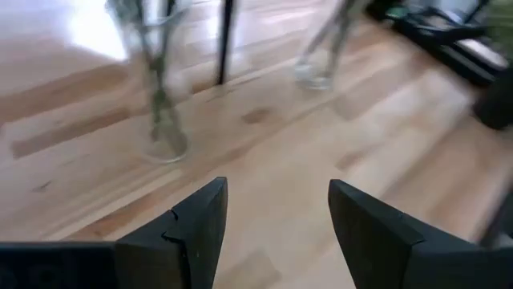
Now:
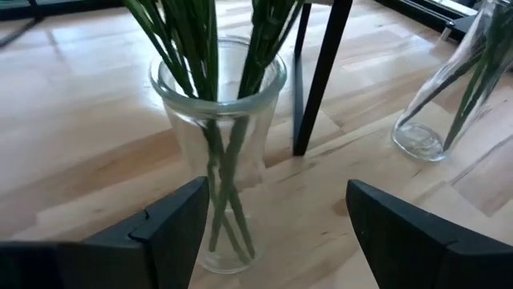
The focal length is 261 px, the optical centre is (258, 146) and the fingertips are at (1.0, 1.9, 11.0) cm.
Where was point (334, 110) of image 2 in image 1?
[250, 53]
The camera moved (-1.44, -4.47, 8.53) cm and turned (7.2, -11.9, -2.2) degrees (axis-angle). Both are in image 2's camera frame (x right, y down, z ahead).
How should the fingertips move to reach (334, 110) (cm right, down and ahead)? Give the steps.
In image 1: (250, 53)
Lens distortion: small
Without the rotation = (250, 53) rotated by (-7.2, 11.9, 2.2) degrees = (307, 88)
Parallax in x = 307 - 334 = -27 px
Pixels from centre = 307 - 258 = 49 px
Depth = (focal length * move right - pixels from centre * move ahead) / parallax = (261 * (-1.44) - 49 * 8.53) / (-27) = (-375.84 - 417.97) / (-27) = -793.81 / (-27) = 29.4 cm
Right of the camera = (x - centre x) * depth / focal length = (334 - 258) * 29.4 / 261 = 8.6 cm
Down from the camera = (y - centre y) * depth / focal length = (110 - 146) * 29.4 / 261 = -4.1 cm
From the fingertips = (right, down, depth) - fingertips = (8.6, -4.1, 29.4) - (1.0, 1.9, 11.0) = (7.6, -6.0, 18.4) cm
Would closing now pinch that exact spot? no
